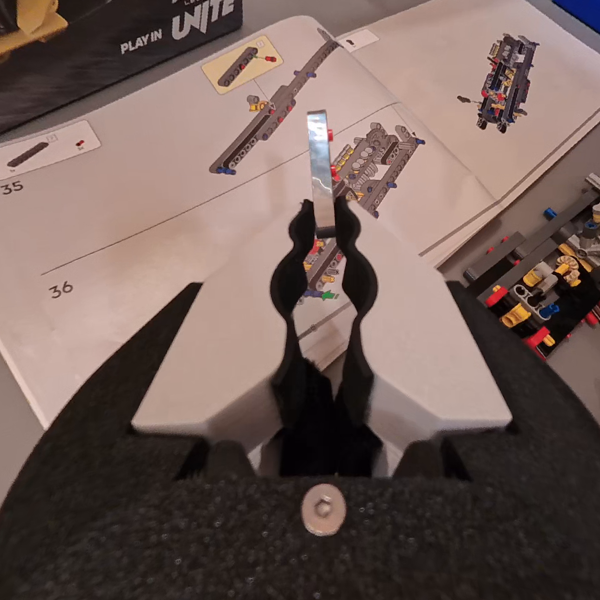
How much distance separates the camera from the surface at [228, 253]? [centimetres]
Depth: 20.6 cm.

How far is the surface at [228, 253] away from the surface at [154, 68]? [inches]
6.0 in or so.

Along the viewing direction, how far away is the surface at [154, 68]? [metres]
The camera is 0.246 m from the surface at [154, 68].

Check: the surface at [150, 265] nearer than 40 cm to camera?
Yes

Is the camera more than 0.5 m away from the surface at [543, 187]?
No

